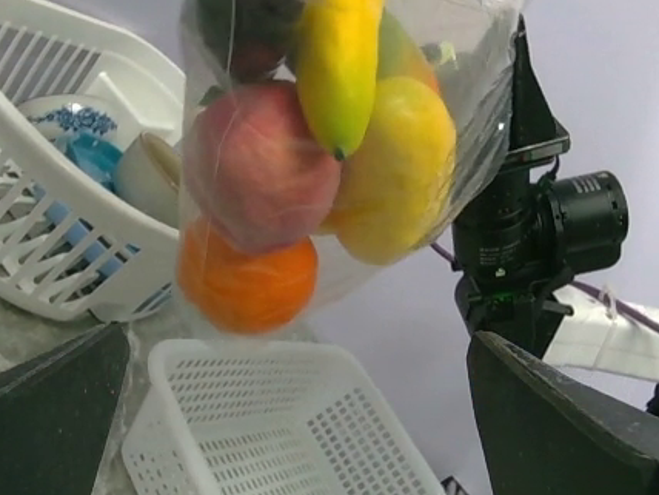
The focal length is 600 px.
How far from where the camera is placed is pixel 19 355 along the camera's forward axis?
0.492m

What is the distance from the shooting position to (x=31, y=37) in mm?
619

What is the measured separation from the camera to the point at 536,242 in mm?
431

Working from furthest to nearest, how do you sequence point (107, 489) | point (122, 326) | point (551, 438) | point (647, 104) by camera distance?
1. point (647, 104)
2. point (122, 326)
3. point (107, 489)
4. point (551, 438)

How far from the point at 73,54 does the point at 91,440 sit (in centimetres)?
66.4

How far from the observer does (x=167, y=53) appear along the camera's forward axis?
839 mm

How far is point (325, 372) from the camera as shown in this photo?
0.707 m

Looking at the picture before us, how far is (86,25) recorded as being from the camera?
2.194 feet

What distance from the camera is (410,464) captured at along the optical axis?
67.2 centimetres

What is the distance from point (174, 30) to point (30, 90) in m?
0.221

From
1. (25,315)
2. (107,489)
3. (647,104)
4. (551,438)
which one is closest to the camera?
(551,438)

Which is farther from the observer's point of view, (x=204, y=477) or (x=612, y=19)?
(x=612, y=19)

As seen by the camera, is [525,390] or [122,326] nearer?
[525,390]

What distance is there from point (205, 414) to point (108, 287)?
0.524ft

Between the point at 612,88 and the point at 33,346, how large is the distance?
30.91 inches

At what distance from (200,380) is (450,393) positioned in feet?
1.750

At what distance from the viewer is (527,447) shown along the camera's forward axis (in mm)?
108

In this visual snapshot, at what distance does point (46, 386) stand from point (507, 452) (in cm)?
8.9

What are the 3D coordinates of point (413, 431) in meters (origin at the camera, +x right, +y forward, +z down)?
(0.137, 0.978, 0.300)

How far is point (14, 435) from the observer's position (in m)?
0.095

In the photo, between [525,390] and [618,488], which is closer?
[618,488]

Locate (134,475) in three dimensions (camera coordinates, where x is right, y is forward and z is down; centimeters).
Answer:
(-15.9, 48.1, 18.6)

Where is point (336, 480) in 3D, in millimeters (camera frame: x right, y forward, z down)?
(8, 691, 270)
